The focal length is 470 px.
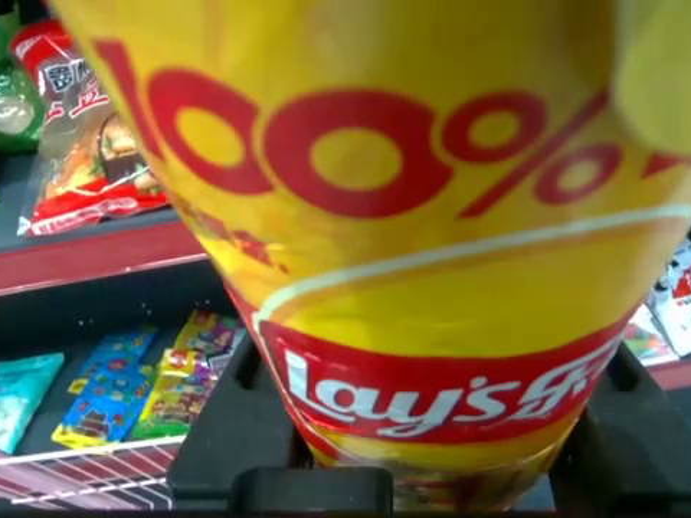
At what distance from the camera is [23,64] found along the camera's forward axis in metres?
0.511

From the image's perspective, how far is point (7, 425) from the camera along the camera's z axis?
783mm

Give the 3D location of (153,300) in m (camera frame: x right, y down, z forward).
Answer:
(-0.355, 0.077, 0.899)

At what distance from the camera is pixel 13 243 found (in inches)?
18.11

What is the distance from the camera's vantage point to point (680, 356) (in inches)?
25.69

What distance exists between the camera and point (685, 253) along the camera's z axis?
713mm

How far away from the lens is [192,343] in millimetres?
848

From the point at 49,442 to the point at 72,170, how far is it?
535 millimetres

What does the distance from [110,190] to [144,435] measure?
17.29 inches

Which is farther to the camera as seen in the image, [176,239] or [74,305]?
[74,305]

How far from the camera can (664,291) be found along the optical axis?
0.688 meters

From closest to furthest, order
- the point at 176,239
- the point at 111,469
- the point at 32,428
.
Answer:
the point at 176,239
the point at 111,469
the point at 32,428

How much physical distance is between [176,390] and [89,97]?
0.480m

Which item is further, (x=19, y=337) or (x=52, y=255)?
(x=19, y=337)

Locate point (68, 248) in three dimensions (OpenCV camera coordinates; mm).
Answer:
(-250, -9, 444)

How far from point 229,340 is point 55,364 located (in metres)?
0.316

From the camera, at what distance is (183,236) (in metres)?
0.428

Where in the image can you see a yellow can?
(413,259)
